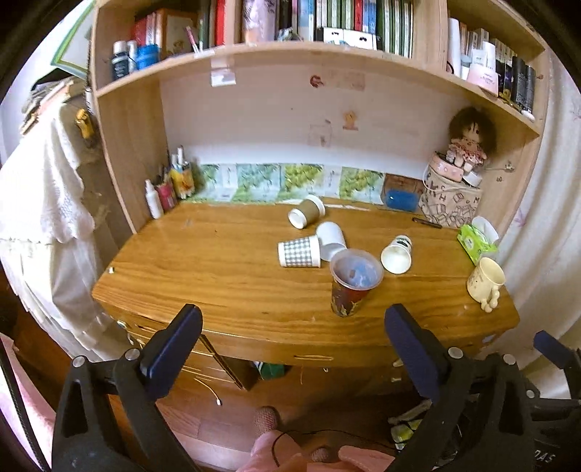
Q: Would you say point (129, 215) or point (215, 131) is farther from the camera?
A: Point (215, 131) is further.
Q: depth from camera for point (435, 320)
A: Roughly 0.382 metres from the viewpoint.
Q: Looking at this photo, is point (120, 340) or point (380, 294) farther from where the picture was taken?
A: Point (120, 340) sits farther back.
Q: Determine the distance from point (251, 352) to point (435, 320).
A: Roughly 0.400 metres.
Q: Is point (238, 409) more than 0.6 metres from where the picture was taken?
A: Yes
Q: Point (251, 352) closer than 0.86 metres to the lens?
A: Yes
